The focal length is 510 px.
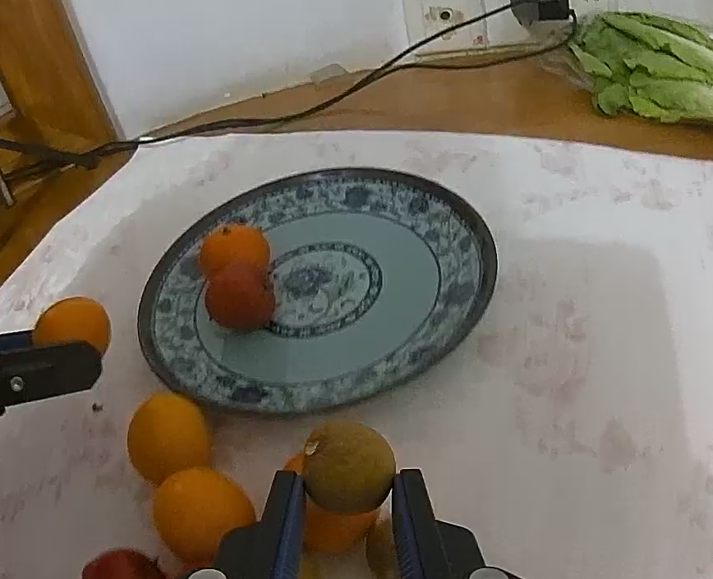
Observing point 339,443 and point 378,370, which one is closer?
point 339,443

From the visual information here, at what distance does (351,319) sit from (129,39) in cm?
41.9

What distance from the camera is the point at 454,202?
26.3cm

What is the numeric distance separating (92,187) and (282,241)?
0.896 ft

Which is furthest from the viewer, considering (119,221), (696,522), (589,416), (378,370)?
(119,221)

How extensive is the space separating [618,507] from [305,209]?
230 mm

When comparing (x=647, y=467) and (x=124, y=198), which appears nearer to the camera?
(x=647, y=467)

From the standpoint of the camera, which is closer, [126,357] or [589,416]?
[589,416]

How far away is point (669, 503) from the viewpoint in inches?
5.68

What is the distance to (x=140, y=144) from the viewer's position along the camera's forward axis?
1.510ft

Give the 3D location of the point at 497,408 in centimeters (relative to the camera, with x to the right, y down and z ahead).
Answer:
(5.5, 4.6, 18.9)

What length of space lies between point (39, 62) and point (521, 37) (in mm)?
523

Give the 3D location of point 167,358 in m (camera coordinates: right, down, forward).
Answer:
(-0.086, 0.030, 0.218)

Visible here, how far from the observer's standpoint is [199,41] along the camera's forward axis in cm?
46.7

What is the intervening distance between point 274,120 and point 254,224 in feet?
0.625

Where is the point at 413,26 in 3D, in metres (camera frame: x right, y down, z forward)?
(0.061, -0.287, 0.494)

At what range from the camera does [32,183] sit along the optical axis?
1.610 feet

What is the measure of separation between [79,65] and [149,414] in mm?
438

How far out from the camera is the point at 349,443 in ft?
0.377

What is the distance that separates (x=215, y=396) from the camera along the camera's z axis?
199 millimetres

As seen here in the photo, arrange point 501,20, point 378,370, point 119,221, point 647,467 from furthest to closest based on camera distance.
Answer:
point 501,20 → point 119,221 → point 378,370 → point 647,467

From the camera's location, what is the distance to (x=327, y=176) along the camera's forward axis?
307 millimetres

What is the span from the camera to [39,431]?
21.5cm
